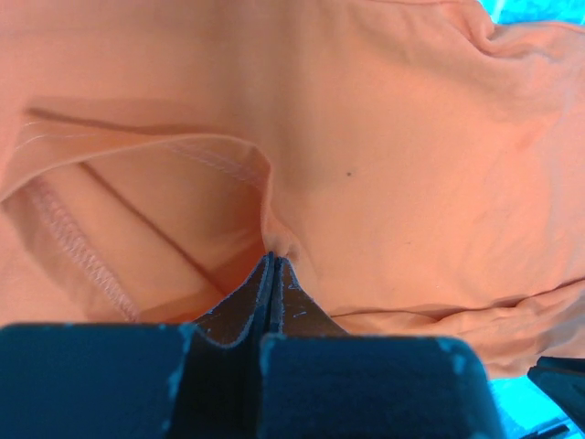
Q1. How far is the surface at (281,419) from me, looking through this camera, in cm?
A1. From where the picture was taken, the surface at (281,419) is about 2.9 centimeters away.

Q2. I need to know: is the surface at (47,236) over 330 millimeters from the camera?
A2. No.

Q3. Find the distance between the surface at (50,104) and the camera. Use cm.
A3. The camera sees the surface at (50,104) at a depth of 11.8 centimeters.

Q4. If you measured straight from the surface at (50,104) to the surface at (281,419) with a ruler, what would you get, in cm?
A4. The actual distance between the surface at (50,104) and the surface at (281,419) is close to 13.1 centimeters.

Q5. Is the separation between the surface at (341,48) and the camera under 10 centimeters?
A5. No.

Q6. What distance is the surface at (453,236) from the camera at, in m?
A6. From the viewpoint of this photo, the surface at (453,236) is 0.231 meters away.

